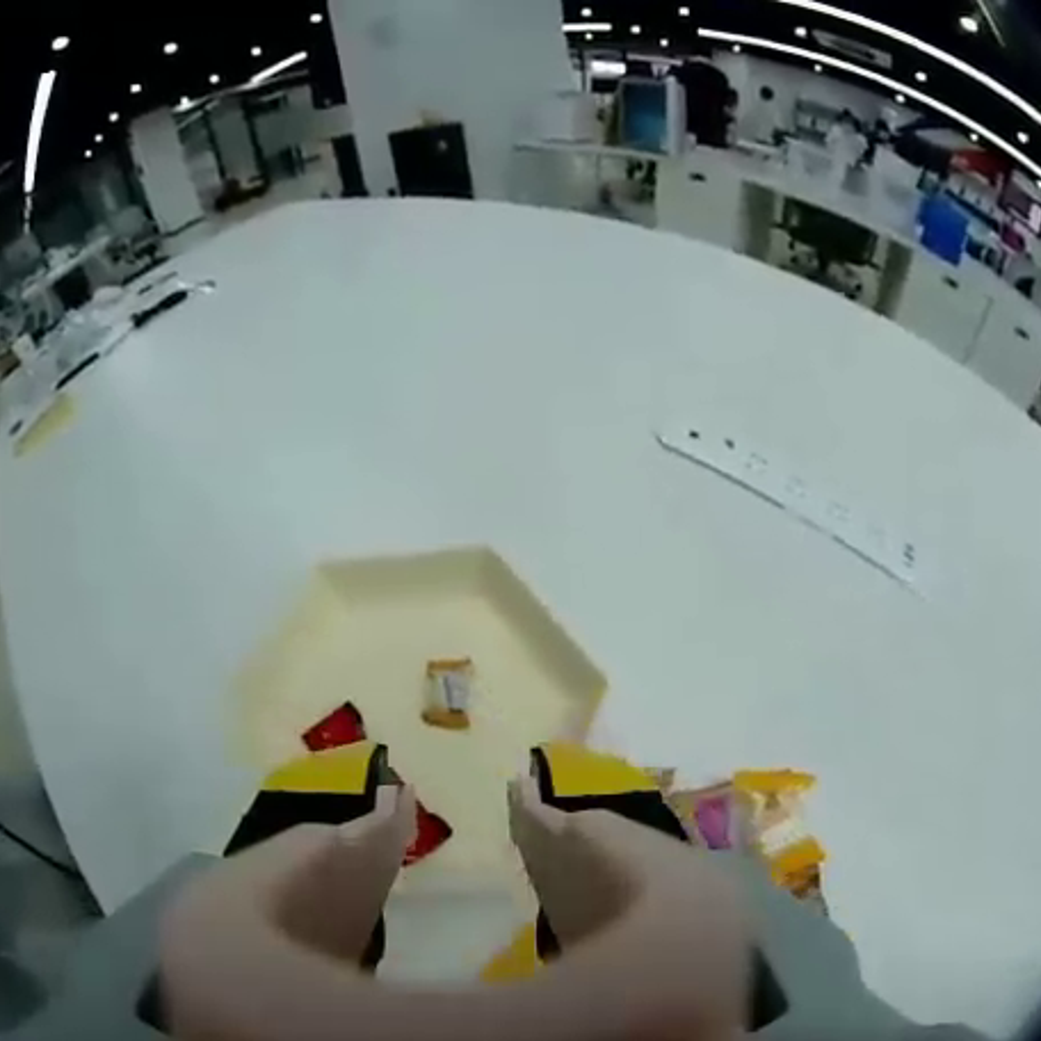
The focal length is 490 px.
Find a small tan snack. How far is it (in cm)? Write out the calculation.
Pixel: (446, 690)
Endpoints: (446, 729), (450, 658)
Apparent span = sqrt((450 - 446)**2 + (729 - 658)**2) = 71 px
Actual span ~ 4.1 cm
Depth = focal length * actual span / apparent span = 490 * 4.1 / 71 = 28.3 cm
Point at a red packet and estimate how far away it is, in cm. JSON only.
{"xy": [336, 731], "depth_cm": 25.1}
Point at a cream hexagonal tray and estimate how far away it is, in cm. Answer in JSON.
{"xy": [398, 599], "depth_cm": 31.1}
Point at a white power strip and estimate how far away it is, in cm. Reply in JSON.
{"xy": [791, 501], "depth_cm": 32.4}
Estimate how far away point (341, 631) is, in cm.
30.5
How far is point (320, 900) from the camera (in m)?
0.060
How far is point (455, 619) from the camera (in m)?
0.298
